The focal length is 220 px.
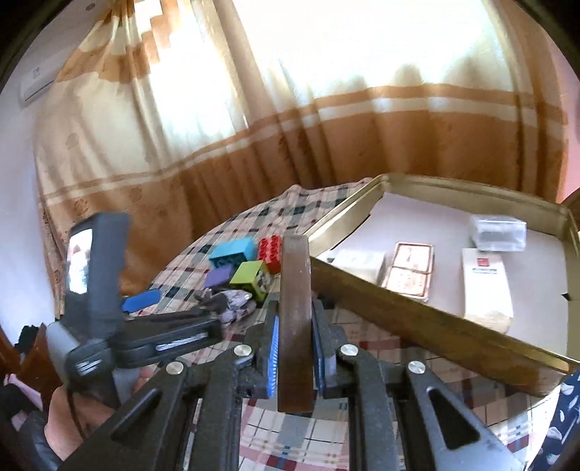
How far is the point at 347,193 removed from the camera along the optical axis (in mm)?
398

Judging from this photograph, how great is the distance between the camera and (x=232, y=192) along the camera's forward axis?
1016 millimetres

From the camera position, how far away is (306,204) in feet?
1.372

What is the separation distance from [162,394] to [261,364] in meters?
0.037

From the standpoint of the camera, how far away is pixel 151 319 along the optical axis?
138mm

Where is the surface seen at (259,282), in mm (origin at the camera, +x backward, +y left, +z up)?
(-249, 38, -37)

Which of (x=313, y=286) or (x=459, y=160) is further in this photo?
(x=459, y=160)

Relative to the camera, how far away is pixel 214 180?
42.45 inches

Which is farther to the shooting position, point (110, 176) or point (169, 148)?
point (169, 148)

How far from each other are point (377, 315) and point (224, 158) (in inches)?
38.03

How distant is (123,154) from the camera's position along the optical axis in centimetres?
84.7

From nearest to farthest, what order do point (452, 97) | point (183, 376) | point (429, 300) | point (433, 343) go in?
point (183, 376), point (433, 343), point (429, 300), point (452, 97)

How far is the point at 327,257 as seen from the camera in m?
0.260

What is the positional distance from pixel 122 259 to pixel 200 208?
4.257 feet

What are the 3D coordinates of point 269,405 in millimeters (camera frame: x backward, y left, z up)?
(-147, 18, -125)

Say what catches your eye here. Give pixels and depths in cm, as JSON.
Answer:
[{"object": "open gold tin", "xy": [435, 329], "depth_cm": 11.9}, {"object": "brown flat block", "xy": [294, 318], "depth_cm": 10.4}]

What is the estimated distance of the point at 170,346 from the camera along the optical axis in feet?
0.398
